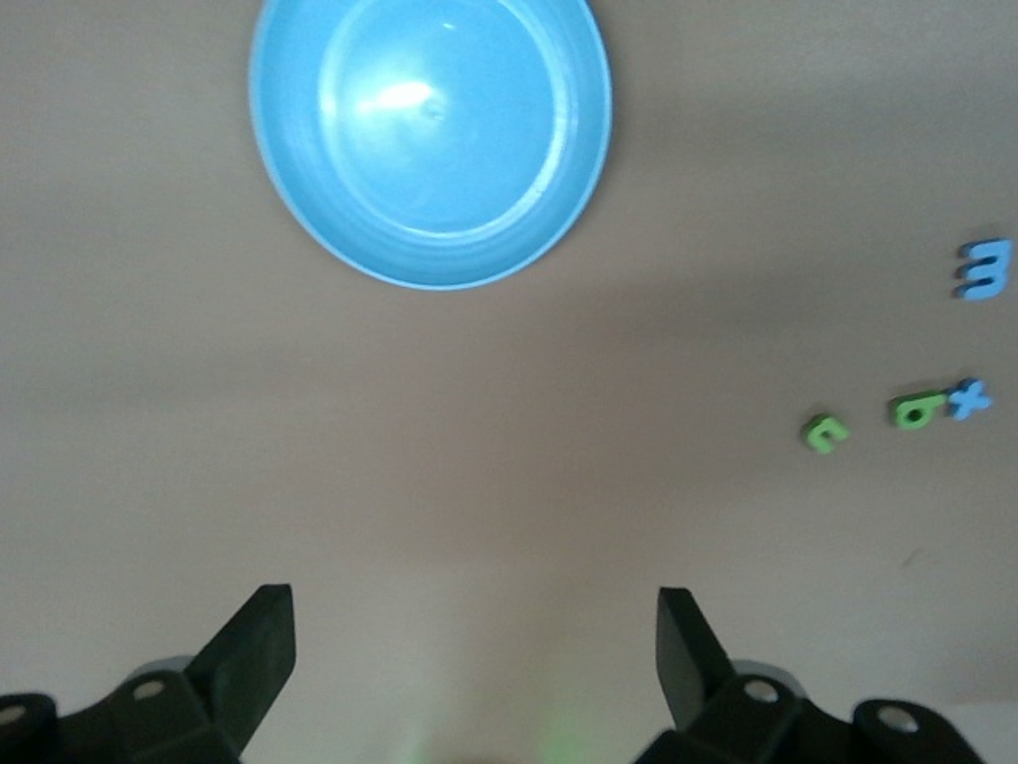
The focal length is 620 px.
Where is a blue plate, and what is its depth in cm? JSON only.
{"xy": [430, 134], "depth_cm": 36.3}
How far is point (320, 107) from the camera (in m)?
0.354
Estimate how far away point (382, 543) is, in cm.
49.6
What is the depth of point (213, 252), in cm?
39.9
